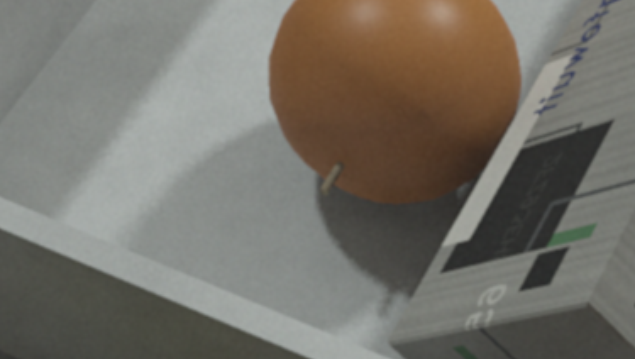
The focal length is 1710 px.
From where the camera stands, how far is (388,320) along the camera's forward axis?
0.483 m

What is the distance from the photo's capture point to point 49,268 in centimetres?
42.8

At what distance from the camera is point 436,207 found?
1.654 feet

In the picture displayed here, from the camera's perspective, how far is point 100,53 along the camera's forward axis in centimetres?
54.8

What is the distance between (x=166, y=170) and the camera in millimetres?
519

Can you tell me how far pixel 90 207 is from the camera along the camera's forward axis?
1.685 feet

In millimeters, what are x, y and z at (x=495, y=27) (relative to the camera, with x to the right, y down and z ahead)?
(49, -41, 467)

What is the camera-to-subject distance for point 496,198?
439mm

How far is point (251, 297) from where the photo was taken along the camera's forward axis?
1.611 ft

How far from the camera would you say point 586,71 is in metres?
0.452
